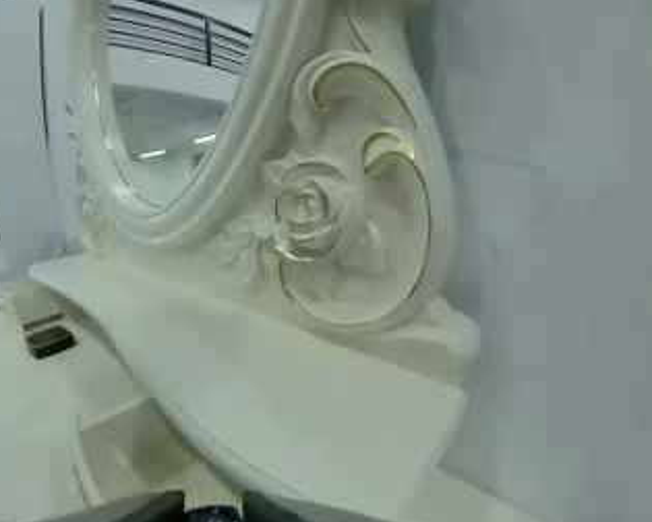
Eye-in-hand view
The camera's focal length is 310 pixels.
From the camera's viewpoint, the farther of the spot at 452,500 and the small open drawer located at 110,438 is the spot at 452,500.
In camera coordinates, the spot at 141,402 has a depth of 162 mm.
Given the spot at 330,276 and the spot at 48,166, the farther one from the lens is the spot at 48,166.
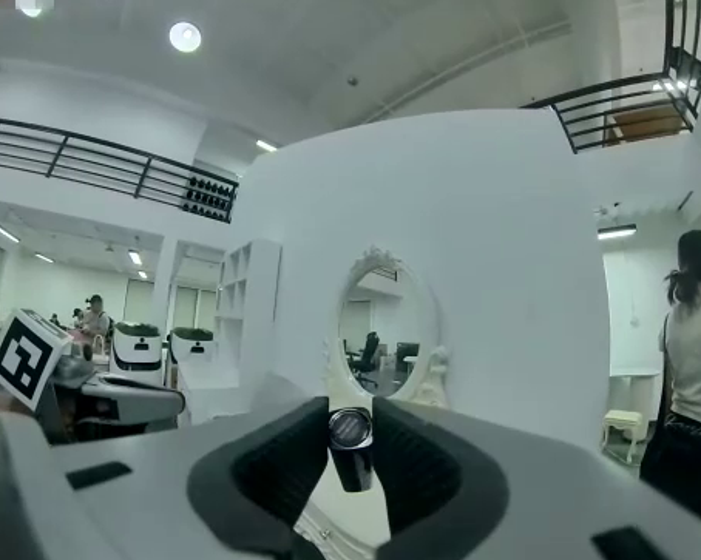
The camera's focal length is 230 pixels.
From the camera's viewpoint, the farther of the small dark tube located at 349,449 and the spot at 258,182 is the spot at 258,182.
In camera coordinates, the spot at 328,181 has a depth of 1588 mm.
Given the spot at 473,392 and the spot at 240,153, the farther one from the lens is the spot at 240,153.
